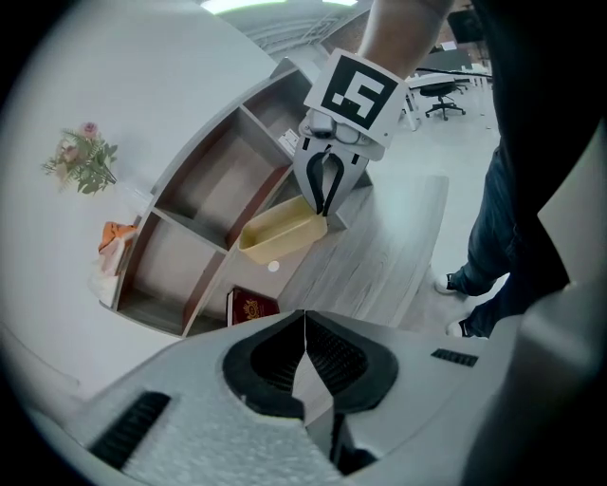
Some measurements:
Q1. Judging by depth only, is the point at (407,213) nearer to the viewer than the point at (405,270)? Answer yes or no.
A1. No

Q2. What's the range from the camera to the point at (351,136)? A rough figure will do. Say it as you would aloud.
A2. Thirteen centimetres

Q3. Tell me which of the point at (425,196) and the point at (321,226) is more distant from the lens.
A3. The point at (425,196)

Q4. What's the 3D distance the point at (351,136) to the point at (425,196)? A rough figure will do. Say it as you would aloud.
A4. Forty-seven centimetres

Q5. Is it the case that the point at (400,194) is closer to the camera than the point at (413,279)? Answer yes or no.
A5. No

